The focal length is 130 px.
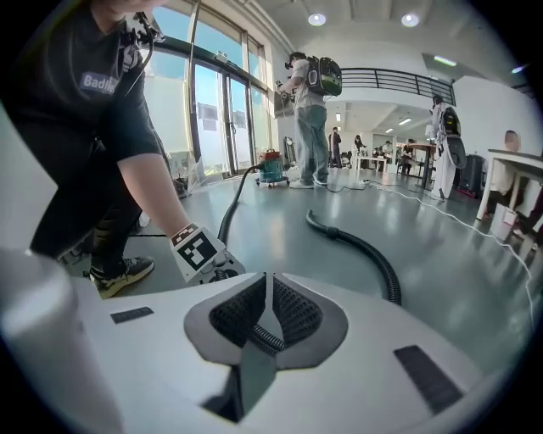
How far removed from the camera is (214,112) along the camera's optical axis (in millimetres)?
1978

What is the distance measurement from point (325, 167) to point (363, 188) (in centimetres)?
54.7

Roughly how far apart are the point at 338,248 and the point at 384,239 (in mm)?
274

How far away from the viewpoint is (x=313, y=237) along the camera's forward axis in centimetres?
58.7

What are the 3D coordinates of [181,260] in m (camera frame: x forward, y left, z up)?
(0.181, 0.146, -0.078)

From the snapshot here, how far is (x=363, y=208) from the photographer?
84.5 cm

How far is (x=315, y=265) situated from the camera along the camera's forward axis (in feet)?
1.41

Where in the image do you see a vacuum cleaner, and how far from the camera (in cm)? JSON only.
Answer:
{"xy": [271, 164], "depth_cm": 152.9}

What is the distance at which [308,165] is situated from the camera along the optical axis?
4.310 ft

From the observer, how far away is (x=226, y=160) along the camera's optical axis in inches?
100.11

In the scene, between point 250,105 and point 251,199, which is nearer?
point 251,199

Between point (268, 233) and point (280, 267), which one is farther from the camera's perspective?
point (268, 233)

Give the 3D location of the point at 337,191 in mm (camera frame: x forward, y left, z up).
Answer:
(1290, -735, 244)

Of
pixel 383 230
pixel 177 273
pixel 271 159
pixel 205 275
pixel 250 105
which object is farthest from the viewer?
pixel 250 105

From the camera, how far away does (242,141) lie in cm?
282.9

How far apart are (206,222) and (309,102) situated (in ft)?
4.85

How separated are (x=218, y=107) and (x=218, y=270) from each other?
9.862 feet

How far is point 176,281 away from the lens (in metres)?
0.37
